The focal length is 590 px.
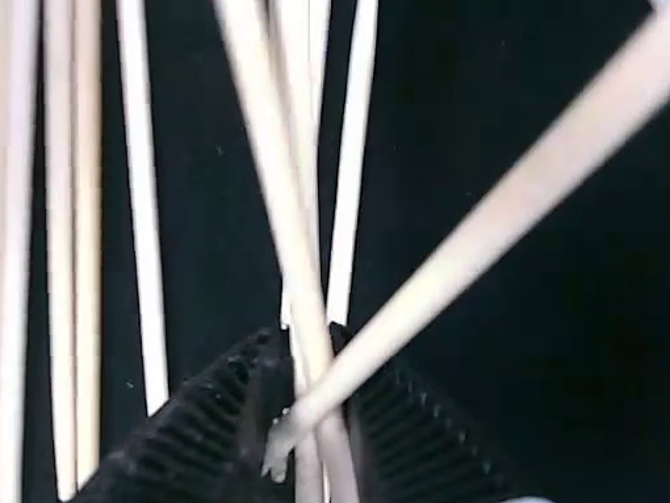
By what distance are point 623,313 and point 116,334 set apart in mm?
150

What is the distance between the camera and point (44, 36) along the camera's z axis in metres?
0.155

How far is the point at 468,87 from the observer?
0.161m

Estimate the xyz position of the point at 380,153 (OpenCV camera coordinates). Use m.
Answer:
(0.012, -0.027, 0.163)

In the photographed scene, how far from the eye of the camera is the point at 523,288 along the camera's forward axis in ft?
0.567

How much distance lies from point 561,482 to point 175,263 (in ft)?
0.453

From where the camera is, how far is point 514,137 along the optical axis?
165mm

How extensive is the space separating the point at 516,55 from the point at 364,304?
80 mm

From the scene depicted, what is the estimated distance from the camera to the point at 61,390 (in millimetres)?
170

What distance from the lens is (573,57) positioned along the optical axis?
16.2 cm

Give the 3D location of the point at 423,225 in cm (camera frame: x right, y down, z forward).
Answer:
(2.5, -0.7, 16.7)

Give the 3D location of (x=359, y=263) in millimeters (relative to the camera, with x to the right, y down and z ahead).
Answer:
(7, 3, 168)

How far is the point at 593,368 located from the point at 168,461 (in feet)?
0.448

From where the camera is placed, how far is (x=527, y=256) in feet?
0.562

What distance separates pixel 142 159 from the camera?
0.524 feet

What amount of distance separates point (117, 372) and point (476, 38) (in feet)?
0.445

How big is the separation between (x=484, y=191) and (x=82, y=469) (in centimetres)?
14.1

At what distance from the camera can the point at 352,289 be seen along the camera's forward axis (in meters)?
0.169
